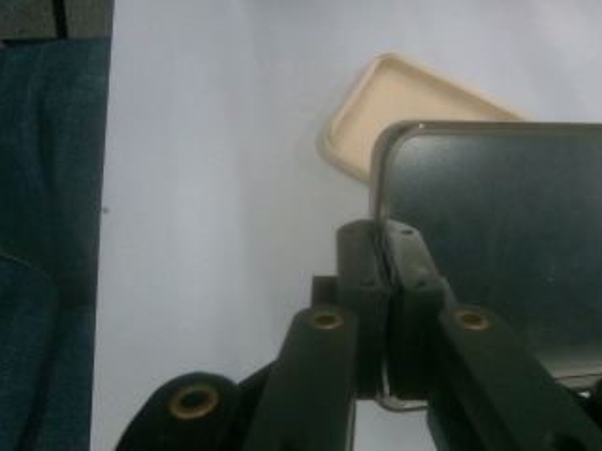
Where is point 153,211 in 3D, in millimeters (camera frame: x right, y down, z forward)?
(-70, -7, 202)

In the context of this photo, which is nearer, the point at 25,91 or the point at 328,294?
the point at 328,294

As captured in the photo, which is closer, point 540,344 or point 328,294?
point 328,294

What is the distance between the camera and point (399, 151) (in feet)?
0.405

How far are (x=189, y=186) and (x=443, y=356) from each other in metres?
0.165

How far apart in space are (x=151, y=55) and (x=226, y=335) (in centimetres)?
15.9

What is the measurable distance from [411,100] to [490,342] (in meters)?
0.194

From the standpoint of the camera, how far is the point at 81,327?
0.255 metres

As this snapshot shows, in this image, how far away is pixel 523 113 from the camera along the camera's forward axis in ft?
0.769

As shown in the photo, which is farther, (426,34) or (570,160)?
(426,34)

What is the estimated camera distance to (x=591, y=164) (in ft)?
0.450

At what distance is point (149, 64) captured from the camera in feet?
0.756

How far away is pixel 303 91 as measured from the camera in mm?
230

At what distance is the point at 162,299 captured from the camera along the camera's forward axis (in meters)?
0.189

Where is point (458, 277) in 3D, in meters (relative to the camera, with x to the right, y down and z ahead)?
(0.055, 0.018, 0.140)

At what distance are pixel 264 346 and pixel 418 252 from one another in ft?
0.375

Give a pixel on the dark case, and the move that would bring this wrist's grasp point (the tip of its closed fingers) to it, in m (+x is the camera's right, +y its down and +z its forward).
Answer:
(550, 245), offset (0.074, 0.001, 0.032)

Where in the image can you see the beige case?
[397, 104]

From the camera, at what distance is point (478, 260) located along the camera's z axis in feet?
0.458
